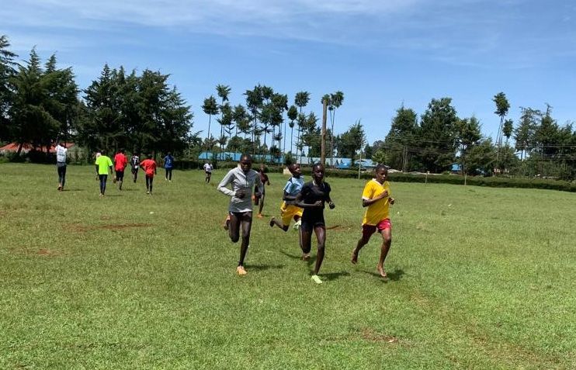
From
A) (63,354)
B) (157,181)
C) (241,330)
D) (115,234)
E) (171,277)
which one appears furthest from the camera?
(157,181)

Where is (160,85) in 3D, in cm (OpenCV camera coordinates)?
(-1861, -1448, 7312)

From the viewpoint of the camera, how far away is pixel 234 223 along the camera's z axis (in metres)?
8.80

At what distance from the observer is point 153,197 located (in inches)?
819

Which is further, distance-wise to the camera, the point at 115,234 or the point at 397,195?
the point at 397,195

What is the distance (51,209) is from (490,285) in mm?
12439

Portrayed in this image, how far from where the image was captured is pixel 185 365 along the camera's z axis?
4762 millimetres

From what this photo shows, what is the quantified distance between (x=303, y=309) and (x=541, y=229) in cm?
1278

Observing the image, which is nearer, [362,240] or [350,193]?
[362,240]

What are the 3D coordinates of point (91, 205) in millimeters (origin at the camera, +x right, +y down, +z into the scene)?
(-6508, 668, 16594)

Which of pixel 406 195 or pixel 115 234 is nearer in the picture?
pixel 115 234

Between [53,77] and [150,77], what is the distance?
54.3 ft

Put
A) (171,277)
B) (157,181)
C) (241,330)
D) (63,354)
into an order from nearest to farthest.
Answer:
(63,354)
(241,330)
(171,277)
(157,181)

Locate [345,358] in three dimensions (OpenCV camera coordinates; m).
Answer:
(0.58, 1.78, 5.12)

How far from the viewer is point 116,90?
7125cm

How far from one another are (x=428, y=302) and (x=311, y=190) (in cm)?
257

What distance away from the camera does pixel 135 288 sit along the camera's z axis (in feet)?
23.6

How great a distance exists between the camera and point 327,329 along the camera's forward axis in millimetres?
5969

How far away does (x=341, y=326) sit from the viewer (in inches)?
239

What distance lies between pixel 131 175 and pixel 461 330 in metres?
34.2

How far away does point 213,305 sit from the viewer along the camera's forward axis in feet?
21.8

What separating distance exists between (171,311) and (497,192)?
40.9m

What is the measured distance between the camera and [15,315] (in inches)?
229
